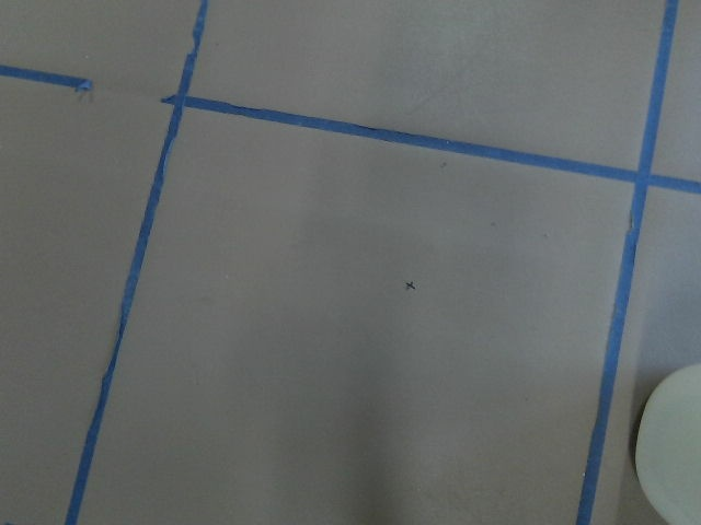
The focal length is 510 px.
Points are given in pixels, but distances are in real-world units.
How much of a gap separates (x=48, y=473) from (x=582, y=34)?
591 mm

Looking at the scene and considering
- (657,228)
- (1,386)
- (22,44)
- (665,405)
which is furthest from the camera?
(22,44)

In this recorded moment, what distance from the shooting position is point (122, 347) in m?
0.44

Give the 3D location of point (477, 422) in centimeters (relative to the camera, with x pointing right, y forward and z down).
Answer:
(10.0, 40.5, 13.0)

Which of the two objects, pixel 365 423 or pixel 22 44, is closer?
pixel 365 423

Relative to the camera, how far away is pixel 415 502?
403 mm

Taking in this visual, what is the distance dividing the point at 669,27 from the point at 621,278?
0.22 m

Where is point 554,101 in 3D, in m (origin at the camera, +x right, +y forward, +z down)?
(0.171, 0.427, -0.135)

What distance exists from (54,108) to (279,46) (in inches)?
8.57

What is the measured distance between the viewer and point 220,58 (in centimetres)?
45.8

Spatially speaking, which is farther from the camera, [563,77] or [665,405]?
[563,77]

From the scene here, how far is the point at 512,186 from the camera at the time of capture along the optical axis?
0.42 metres

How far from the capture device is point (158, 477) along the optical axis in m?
0.42

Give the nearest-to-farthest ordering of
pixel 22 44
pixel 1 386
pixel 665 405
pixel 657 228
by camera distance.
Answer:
pixel 665 405 → pixel 657 228 → pixel 1 386 → pixel 22 44

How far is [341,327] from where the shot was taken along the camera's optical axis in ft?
1.39

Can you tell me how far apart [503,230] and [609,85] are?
0.15 metres

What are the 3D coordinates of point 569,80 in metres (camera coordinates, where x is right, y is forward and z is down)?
(0.183, 0.427, -0.153)

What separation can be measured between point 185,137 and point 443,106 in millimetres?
229

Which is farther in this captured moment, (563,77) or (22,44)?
(22,44)

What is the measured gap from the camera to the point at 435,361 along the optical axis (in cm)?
41.3

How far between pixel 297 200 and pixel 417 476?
248mm

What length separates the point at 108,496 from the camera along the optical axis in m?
0.42

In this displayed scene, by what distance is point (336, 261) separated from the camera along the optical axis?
16.89 inches
